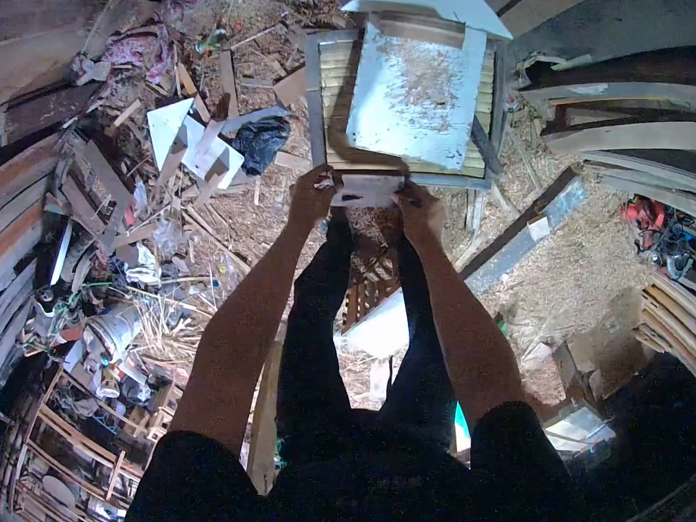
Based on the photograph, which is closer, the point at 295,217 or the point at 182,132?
the point at 295,217

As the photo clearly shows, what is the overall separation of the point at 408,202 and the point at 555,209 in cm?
72.9

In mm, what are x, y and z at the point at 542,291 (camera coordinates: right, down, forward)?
(929, 145, 1152)

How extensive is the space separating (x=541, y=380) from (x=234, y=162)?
2004 millimetres

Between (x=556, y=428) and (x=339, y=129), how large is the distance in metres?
1.525

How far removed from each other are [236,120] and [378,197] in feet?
2.124

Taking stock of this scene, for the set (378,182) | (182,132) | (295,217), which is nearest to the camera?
(295,217)

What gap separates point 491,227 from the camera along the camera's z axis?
984 mm

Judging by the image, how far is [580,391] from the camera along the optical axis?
3.834 ft

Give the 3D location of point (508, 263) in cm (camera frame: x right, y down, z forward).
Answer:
(65.0, 1.1, 104.5)

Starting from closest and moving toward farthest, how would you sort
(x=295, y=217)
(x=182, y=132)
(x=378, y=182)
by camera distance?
1. (x=295, y=217)
2. (x=378, y=182)
3. (x=182, y=132)

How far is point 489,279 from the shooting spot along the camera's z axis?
1.077m

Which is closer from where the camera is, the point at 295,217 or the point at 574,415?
the point at 295,217

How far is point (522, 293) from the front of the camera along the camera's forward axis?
3.871 feet

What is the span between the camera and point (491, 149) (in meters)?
0.526

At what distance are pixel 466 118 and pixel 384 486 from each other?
31.25 inches

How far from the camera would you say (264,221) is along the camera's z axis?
108.8cm

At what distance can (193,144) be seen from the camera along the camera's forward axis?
86.1cm

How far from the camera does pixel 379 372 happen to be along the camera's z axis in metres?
1.513

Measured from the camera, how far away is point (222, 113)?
2.735 ft

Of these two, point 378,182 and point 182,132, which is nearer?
point 378,182

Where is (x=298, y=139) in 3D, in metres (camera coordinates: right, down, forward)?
(-0.166, -0.407, 0.899)

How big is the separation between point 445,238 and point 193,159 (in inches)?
39.57
